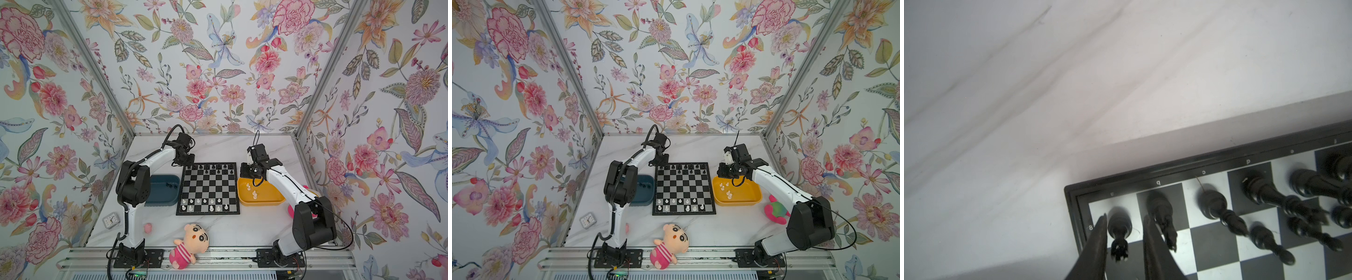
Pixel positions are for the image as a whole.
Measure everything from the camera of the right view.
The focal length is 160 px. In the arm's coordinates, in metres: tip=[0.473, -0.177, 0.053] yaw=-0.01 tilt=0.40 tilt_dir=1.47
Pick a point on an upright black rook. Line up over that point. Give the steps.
Upright black rook: pixel (1120, 227)
Spot straight below the gripper: (1122, 206)
Gap right in the image ~ -0.002 m
Gap up in the image ~ -0.010 m
Image right, in the arm's axes = (cos(yaw), sin(yaw)) = (cos(-0.01), sin(-0.01)) = (1.000, -0.010)
Image up, in the arm's axes = (-sin(yaw), cos(yaw)) = (0.010, 1.000)
Move = gap right * image right + gap up * image up = -0.002 * (1.000, -0.010) + (-0.010) * (0.010, 1.000) = (-0.002, -0.010) m
New position = tip + move = (0.473, -0.177) + (-0.002, -0.010) = (0.471, -0.187) m
Distance to move = sqrt((-0.002)**2 + (-0.010)**2) = 0.010 m
Lined up already (within 0.02 m)? 0.010 < 0.02, so yes
